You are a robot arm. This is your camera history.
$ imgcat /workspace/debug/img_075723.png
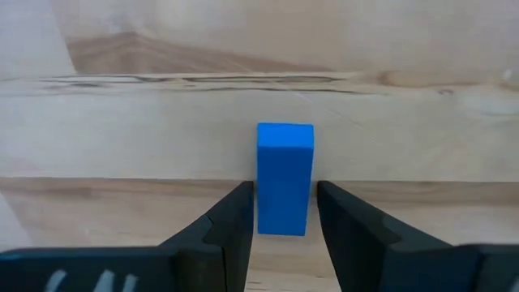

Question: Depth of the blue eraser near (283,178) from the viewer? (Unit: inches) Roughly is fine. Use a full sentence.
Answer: The estimated depth of the blue eraser near (283,178) from the camera is 4 inches.

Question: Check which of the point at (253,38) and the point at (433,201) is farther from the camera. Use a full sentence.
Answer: Of the point at (253,38) and the point at (433,201), the more remote from the camera is the point at (433,201).

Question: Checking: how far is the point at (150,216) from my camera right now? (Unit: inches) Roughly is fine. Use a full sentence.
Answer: From the lens, the point at (150,216) is about 5 inches away.

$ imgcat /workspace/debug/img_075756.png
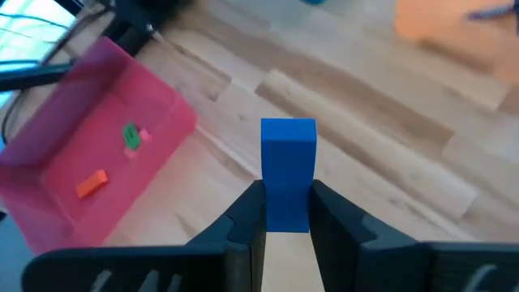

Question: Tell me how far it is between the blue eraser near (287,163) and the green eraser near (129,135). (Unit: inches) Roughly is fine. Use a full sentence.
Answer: The straight-line distance between the blue eraser near (287,163) and the green eraser near (129,135) is 14 inches.

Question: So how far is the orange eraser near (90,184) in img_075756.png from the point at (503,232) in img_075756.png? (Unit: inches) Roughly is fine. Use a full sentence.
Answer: The orange eraser near (90,184) in img_075756.png and the point at (503,232) in img_075756.png sit about 20 inches from each other.

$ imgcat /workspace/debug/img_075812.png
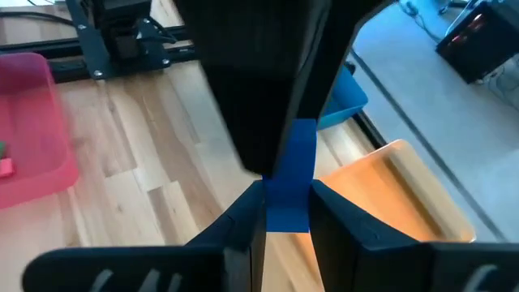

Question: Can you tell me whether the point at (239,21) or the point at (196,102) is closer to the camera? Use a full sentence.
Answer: In this photo, of the point at (239,21) and the point at (196,102), the one closer to the camera is the point at (239,21).

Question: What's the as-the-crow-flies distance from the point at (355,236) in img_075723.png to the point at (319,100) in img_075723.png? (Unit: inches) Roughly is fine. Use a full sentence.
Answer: Taking depth into account, the point at (355,236) in img_075723.png and the point at (319,100) in img_075723.png are 2 inches apart.

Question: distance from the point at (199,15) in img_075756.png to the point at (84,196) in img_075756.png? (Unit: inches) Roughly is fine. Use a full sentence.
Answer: The distance separating the point at (199,15) in img_075756.png and the point at (84,196) in img_075756.png is roughly 13 inches.

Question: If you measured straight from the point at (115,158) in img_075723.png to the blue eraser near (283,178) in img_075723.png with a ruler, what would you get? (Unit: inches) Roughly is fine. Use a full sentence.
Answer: The actual distance between the point at (115,158) in img_075723.png and the blue eraser near (283,178) in img_075723.png is close to 3 inches.

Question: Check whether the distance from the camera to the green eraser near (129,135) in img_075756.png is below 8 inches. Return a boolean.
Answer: false

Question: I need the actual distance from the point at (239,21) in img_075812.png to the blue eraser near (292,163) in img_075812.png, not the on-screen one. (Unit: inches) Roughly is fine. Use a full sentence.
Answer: The actual distance between the point at (239,21) in img_075812.png and the blue eraser near (292,163) in img_075812.png is close to 2 inches.

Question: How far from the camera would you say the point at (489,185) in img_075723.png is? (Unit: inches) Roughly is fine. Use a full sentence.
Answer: Relative to the camera, the point at (489,185) in img_075723.png sits at a depth of 4 inches.

